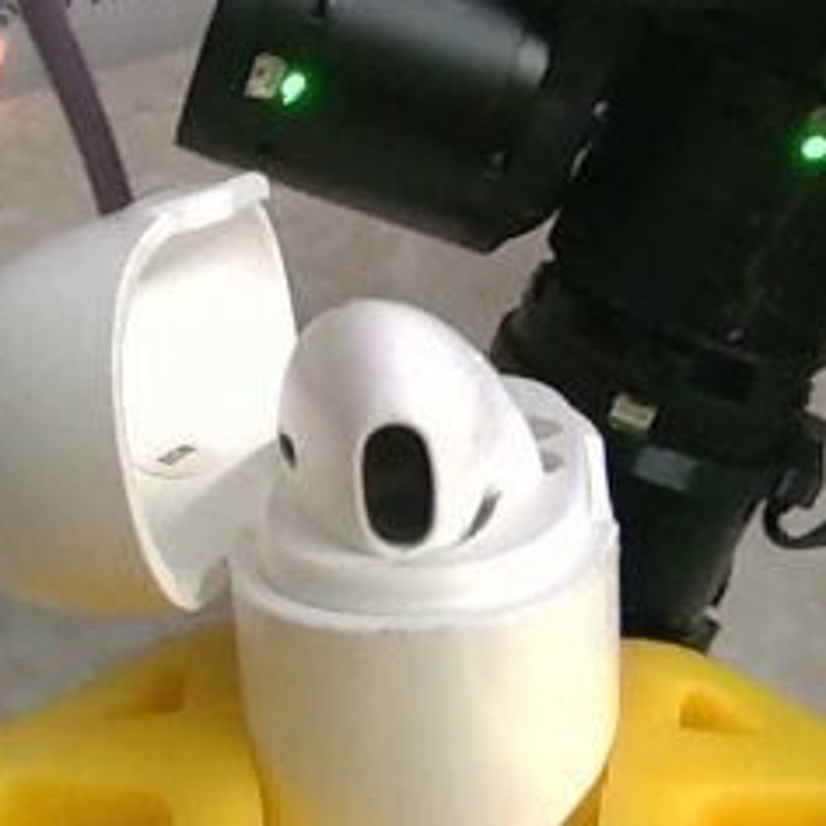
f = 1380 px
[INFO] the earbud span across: 1.2 cm.
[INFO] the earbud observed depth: 6.8 cm.
